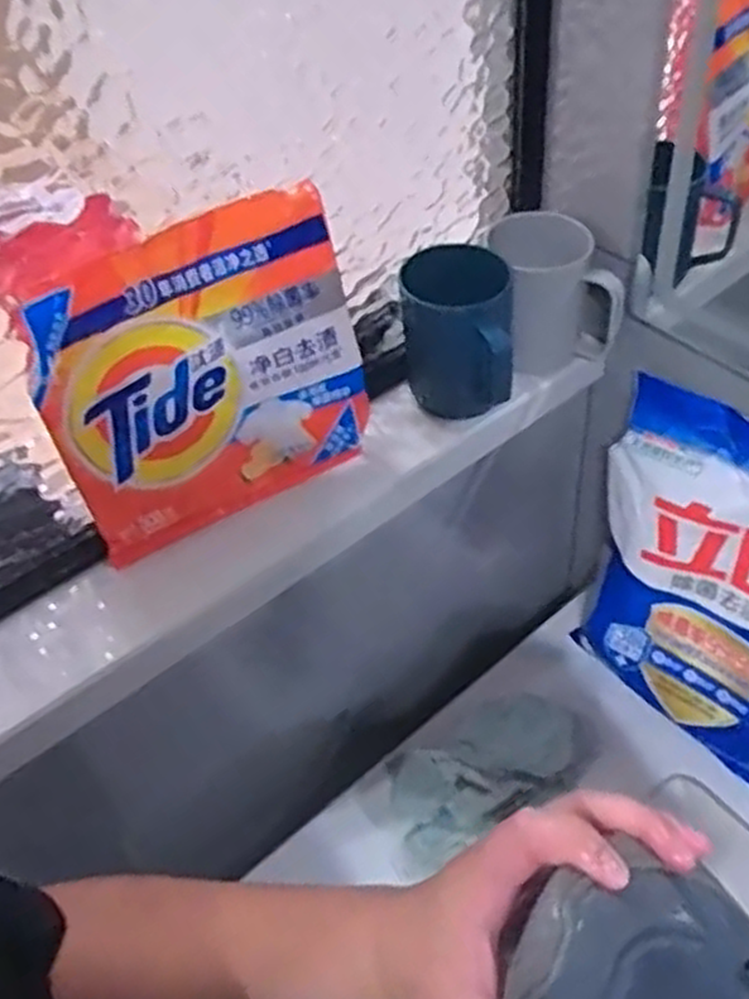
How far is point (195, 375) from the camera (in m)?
0.54
